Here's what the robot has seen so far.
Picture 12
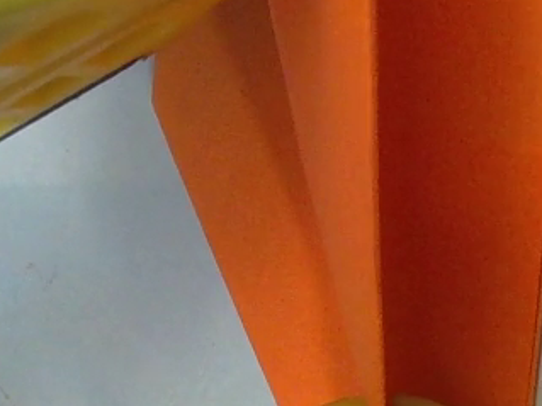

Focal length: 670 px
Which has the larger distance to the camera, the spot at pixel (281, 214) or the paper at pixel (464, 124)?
The spot at pixel (281, 214)
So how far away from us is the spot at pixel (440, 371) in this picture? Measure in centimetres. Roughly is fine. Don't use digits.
Nine centimetres
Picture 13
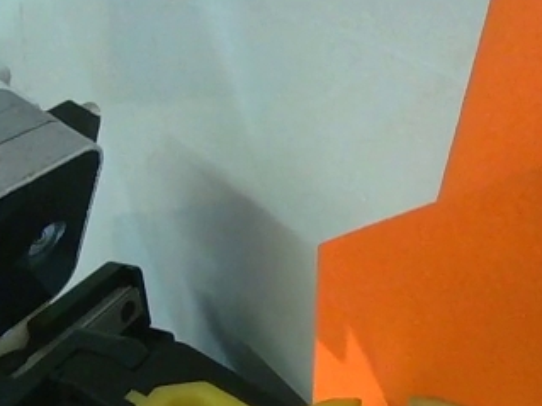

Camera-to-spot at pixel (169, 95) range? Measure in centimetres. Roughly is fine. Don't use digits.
Twenty-two centimetres
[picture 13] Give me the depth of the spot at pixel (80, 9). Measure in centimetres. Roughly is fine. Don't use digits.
Thirty centimetres
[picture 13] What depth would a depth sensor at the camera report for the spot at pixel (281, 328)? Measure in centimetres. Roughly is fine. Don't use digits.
Eighteen centimetres
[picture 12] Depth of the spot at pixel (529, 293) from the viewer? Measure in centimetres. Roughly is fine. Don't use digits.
Eight centimetres
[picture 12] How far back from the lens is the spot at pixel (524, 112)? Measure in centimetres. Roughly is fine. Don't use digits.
Eight centimetres
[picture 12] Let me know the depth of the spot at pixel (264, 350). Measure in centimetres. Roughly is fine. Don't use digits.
Twelve centimetres
